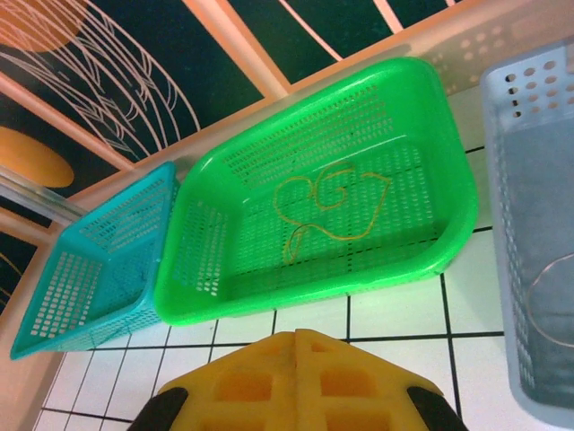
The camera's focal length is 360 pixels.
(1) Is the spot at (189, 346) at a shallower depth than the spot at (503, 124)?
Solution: No
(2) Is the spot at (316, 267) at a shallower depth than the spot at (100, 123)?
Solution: Yes
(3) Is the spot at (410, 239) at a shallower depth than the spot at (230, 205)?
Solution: Yes
